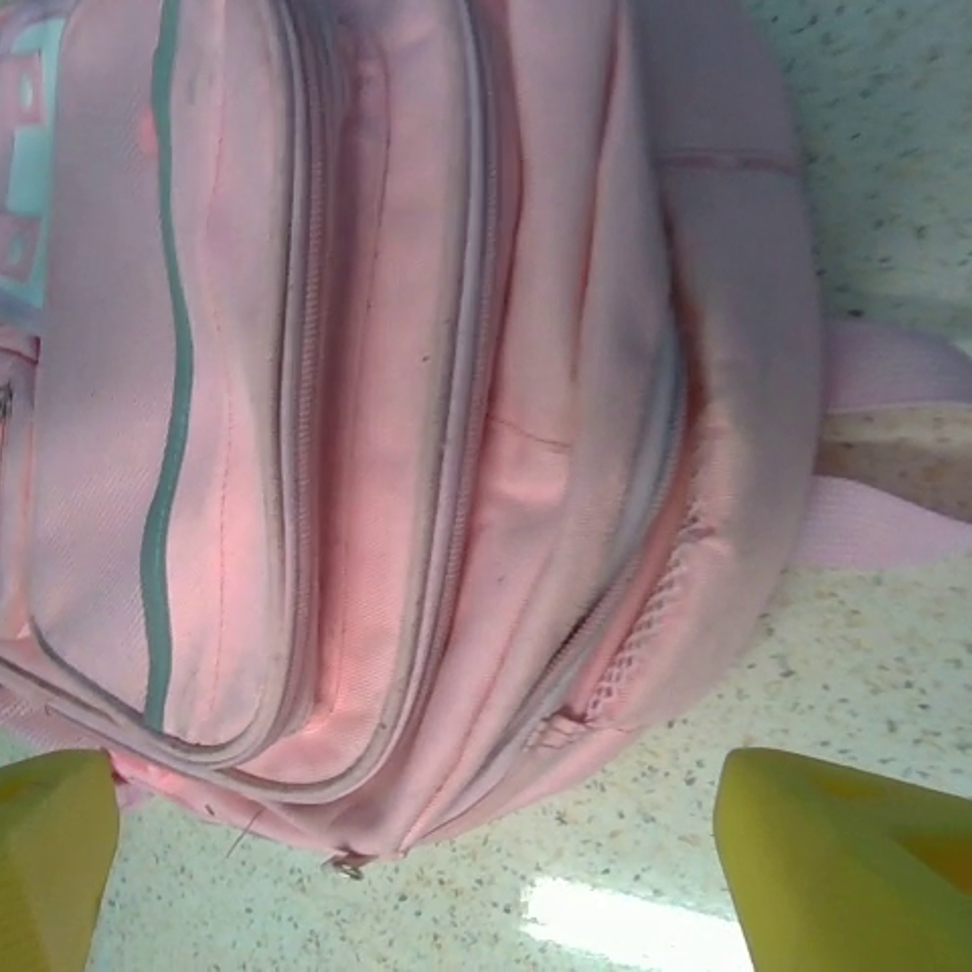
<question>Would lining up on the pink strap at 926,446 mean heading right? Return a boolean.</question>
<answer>true</answer>
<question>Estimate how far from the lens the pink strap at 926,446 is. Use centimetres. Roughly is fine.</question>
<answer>19 centimetres</answer>
